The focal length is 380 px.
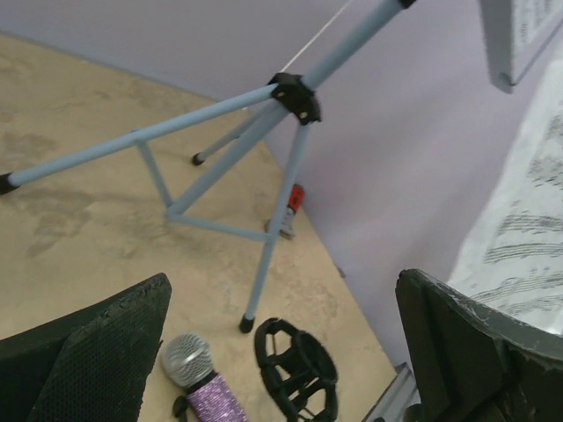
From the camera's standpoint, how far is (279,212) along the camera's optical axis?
453 millimetres

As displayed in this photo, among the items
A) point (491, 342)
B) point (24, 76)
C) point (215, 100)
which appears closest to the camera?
point (491, 342)

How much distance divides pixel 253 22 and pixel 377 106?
30.8 centimetres

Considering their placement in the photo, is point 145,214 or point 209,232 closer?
point 145,214

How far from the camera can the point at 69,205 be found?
45.9 centimetres

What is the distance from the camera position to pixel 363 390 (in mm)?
653

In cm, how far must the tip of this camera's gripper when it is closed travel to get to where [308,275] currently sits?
60.1

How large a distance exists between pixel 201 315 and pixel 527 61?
1.630 feet

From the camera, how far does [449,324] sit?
96 millimetres

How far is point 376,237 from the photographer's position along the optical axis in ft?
2.67

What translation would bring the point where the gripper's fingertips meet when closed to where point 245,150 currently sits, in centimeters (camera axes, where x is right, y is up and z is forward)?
(-4.4, 9.7, 30.0)

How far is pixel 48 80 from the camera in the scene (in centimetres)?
54.8

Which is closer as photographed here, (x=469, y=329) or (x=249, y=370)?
(x=469, y=329)

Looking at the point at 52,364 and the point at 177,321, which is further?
the point at 177,321

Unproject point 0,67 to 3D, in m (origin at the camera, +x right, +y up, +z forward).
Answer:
(-0.355, 0.182, 0.503)

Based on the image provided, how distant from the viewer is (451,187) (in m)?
0.72

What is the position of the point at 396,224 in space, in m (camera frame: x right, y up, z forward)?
(0.245, -0.029, 0.787)

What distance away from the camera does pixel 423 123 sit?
746 millimetres

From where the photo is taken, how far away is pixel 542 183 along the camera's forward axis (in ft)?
0.49

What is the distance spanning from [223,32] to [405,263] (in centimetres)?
59.5

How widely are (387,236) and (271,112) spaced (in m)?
0.48

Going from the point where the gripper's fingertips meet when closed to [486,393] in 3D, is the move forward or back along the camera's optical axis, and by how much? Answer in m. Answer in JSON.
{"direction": "back", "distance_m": 0.071}

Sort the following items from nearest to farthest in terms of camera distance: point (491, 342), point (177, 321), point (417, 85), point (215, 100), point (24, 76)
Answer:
point (491, 342) → point (177, 321) → point (24, 76) → point (417, 85) → point (215, 100)

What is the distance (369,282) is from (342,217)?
0.517 feet

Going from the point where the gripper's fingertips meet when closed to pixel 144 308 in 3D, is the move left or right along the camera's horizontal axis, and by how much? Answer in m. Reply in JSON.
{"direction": "left", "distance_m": 0.047}

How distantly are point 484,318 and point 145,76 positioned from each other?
2.510 feet

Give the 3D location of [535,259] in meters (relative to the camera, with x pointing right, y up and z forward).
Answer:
(0.135, -0.026, 0.190)
